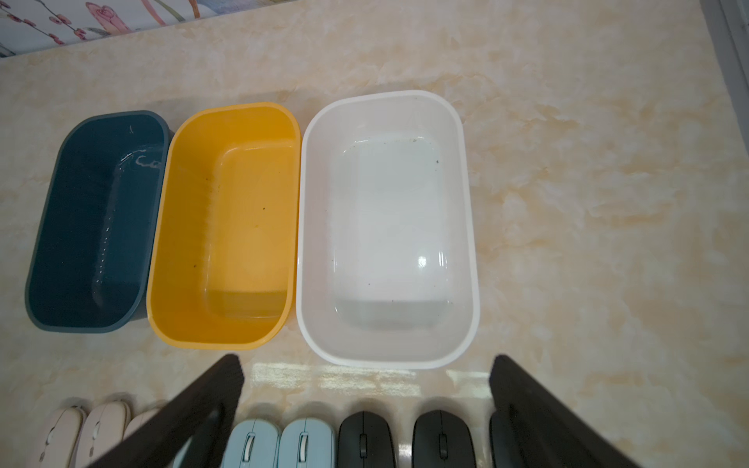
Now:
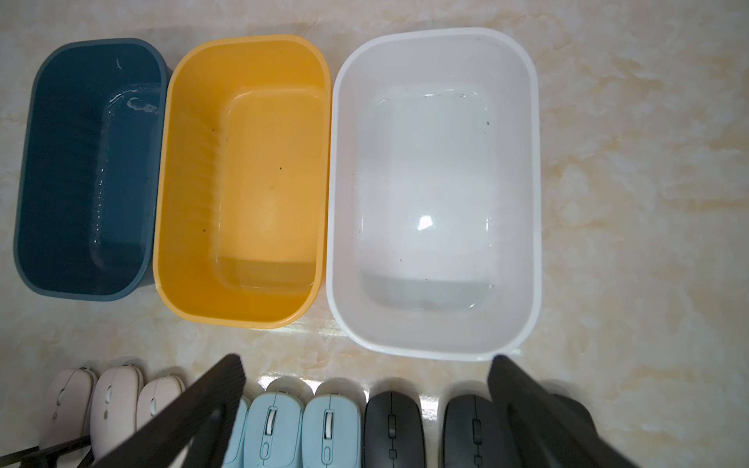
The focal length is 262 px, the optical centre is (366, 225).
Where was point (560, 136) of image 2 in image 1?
[499, 170]
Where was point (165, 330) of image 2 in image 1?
[155, 363]
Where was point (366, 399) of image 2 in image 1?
[340, 421]
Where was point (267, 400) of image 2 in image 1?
[246, 427]
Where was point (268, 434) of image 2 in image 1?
[245, 461]
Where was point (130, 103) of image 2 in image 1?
[138, 161]
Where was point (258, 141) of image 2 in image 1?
[245, 187]
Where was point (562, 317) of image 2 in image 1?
[516, 329]
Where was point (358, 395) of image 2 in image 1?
[332, 418]
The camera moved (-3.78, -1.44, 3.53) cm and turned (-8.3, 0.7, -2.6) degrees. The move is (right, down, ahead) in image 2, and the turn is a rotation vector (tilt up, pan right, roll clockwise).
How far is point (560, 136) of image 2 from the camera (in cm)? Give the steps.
In image 1: (499, 170)
Lens distortion: small
Corrected for the turn = (499, 170) rotated by (8.3, -0.7, 2.6) degrees = (504, 136)
Shift in x = 504 - 560 = -56 px
Pixels from centre = 504 - 366 = 138 px
Depth = (focal length · move right - pixels from centre · move ahead) / shift = (262 · (-3.78) - 138 · 3.53) / (-56) = (-990.36 - 487.14) / (-56) = -1477.5 / (-56) = 26.4 cm
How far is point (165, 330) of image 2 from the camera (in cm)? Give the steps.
In image 1: (155, 363)
Lens distortion: small, but non-square pixels can throw off triangulation
Depth by eye ≈ 30.8 cm
